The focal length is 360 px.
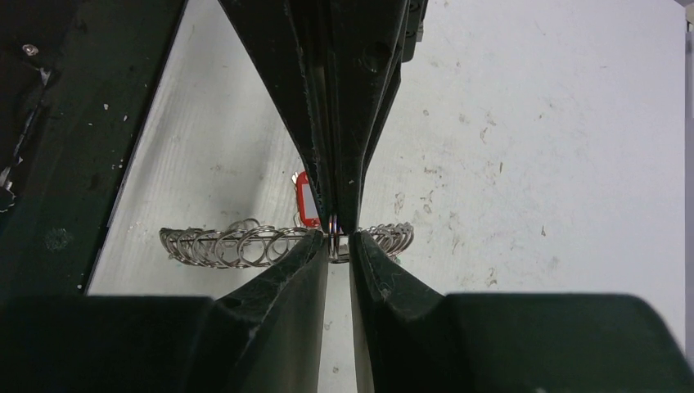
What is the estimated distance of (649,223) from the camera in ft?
1.602

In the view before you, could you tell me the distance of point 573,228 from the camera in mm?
430

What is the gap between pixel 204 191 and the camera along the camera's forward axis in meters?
0.279

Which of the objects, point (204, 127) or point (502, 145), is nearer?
point (204, 127)

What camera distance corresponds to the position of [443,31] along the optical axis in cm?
39.2

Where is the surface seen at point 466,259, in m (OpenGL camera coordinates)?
(0.126, -0.065, -0.365)

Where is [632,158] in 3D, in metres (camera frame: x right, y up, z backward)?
(0.404, 0.052, -0.492)

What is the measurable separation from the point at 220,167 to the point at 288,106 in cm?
18.8

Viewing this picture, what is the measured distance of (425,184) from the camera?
1.170 ft

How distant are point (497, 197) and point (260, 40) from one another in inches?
13.81

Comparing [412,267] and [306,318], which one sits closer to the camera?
[306,318]

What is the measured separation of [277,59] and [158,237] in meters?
0.209

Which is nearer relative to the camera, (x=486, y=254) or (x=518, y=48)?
(x=486, y=254)

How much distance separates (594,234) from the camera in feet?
1.454

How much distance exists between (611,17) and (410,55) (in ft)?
1.801

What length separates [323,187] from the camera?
136mm

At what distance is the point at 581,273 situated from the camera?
1.395 ft
